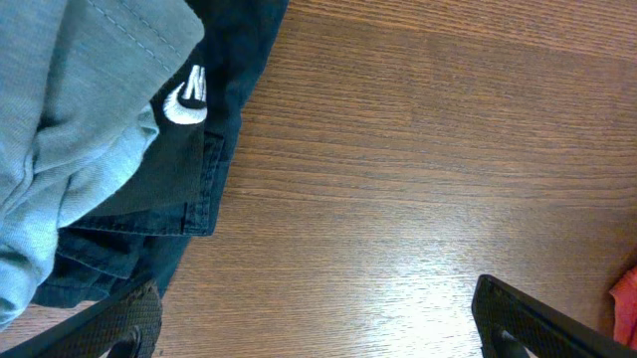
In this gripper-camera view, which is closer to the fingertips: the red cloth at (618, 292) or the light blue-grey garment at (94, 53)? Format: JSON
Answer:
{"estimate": "light blue-grey garment"}
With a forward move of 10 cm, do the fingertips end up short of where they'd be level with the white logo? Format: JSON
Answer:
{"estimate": false}
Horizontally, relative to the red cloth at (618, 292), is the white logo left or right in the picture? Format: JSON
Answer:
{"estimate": "left"}
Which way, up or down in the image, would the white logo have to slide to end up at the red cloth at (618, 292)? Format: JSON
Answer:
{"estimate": "down"}
